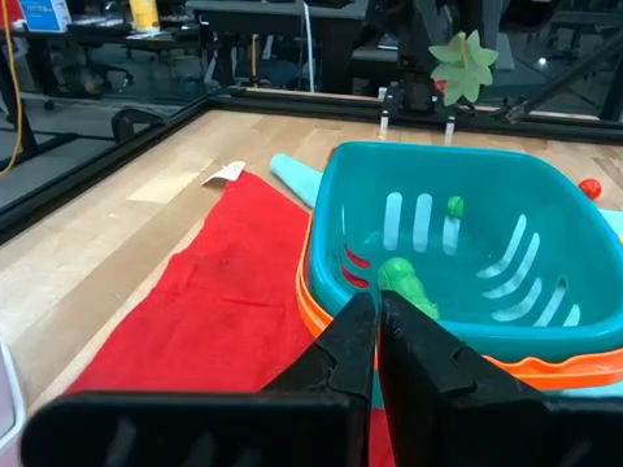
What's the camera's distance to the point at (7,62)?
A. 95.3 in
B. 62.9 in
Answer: A
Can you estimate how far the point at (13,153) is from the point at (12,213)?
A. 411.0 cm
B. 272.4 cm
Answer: B
